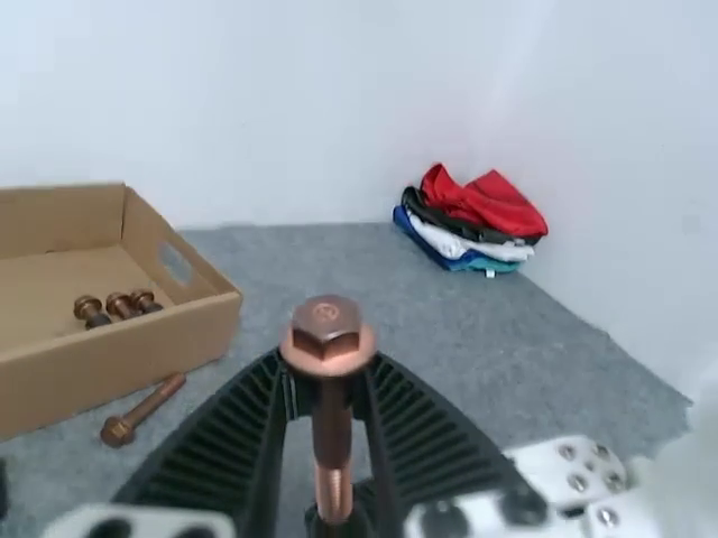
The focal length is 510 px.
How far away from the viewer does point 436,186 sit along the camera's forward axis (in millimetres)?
745

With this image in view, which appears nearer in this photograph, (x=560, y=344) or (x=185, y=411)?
(x=185, y=411)

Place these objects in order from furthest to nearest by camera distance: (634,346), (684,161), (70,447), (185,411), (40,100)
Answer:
(634,346)
(684,161)
(40,100)
(185,411)
(70,447)

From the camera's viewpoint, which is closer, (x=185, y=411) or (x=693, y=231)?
(x=185, y=411)

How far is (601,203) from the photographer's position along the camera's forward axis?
0.668m

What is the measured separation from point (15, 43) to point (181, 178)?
7.28 inches

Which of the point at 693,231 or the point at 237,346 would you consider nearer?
the point at 237,346

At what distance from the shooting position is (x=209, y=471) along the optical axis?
87 mm

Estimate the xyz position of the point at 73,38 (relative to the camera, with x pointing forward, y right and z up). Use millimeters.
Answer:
(407, -228, 185)

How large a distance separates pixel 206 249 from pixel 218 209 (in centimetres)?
5.8

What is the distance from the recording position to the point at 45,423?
12.40 inches

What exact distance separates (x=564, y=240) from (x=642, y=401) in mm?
240

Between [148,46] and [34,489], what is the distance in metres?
0.356

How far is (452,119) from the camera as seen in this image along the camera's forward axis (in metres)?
0.726

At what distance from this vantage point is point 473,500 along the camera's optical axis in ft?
0.255

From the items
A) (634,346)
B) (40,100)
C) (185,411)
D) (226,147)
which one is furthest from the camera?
(634,346)

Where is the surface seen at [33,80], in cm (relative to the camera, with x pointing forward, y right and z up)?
(40.7, -26.1, 15.3)

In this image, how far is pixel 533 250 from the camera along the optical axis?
0.754 meters

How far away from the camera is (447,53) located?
0.648 metres

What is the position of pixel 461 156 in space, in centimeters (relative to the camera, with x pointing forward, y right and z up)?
(78.6, 16.1, 17.6)

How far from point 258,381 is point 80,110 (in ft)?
1.401

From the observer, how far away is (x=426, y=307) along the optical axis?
59.6 centimetres

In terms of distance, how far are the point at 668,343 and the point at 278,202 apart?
0.511 metres
